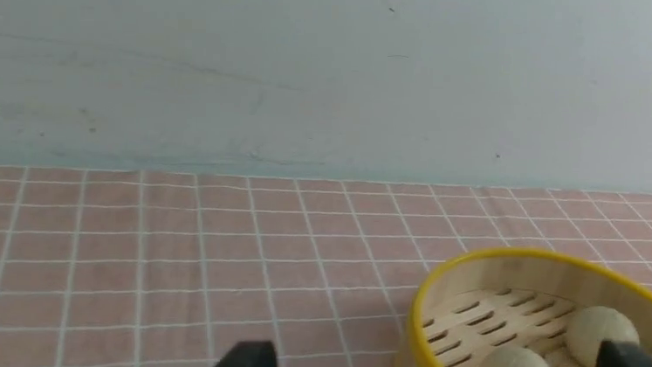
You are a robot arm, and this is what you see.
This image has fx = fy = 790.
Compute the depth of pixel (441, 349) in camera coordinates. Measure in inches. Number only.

21.9

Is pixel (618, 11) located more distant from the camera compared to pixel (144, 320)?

yes

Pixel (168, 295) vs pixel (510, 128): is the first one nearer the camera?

yes

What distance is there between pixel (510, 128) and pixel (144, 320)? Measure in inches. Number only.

17.5

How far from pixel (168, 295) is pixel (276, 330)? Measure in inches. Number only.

3.4

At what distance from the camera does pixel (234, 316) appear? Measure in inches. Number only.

23.6

